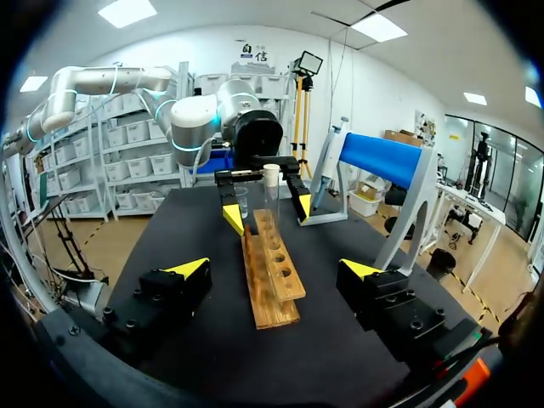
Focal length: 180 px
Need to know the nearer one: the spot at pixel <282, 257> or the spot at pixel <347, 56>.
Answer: spot at pixel <282, 257>
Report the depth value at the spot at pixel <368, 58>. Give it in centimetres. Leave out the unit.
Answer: 216.2
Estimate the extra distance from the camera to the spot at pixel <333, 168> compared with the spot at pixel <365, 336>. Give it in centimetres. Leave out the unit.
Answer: 19.4
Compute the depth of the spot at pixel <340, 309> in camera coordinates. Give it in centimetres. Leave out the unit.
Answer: 25.0
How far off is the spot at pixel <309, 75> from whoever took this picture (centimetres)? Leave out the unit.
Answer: 159.8
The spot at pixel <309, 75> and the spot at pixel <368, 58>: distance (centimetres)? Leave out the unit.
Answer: 186.1
